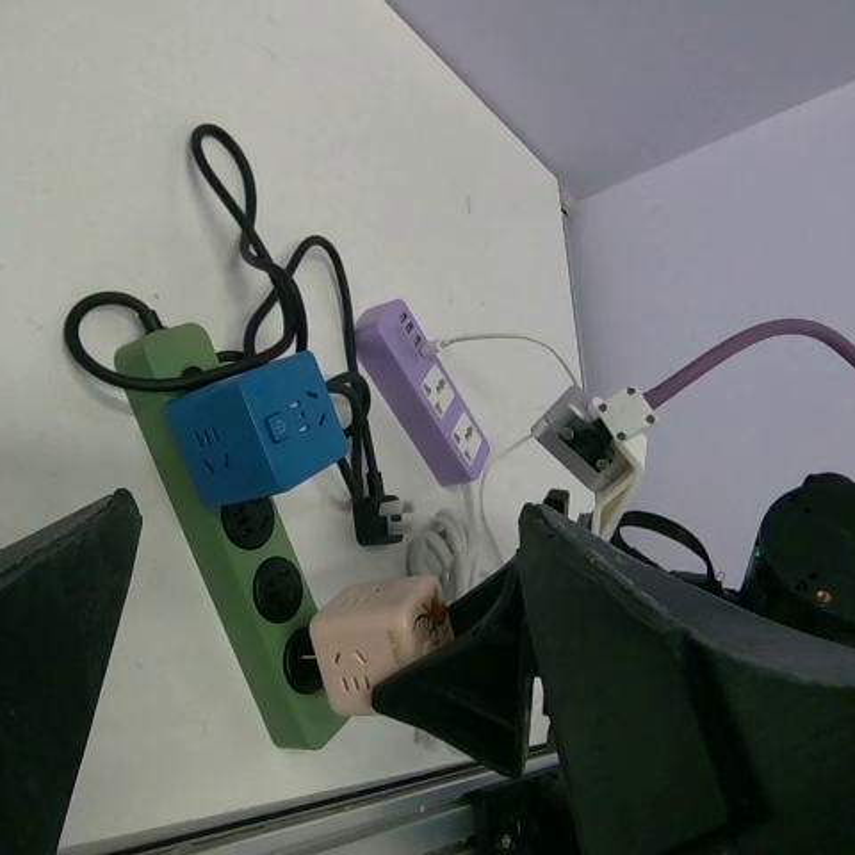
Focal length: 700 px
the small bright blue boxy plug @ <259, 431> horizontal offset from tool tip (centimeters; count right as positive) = -3.9
